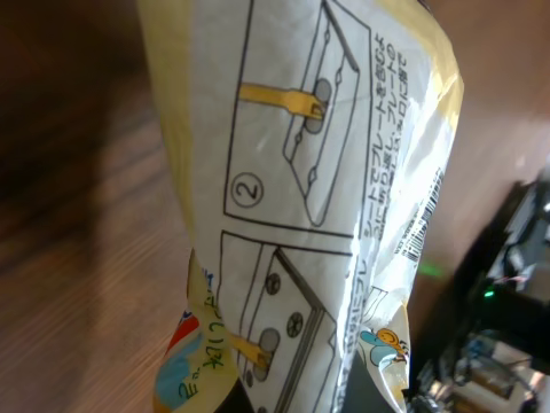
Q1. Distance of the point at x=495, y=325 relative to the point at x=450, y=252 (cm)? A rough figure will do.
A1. Somewhere around 10 centimetres.

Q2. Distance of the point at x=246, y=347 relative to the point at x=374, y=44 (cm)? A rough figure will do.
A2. Somewhere around 6 centimetres.

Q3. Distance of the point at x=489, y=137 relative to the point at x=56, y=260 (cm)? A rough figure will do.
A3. Somewhere around 39 centimetres.

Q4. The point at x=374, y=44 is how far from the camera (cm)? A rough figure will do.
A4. Depth: 7 centimetres.

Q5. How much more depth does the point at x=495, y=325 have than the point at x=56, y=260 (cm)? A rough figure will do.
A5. Roughly 25 centimetres.

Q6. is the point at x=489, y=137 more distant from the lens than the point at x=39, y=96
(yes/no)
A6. Yes.

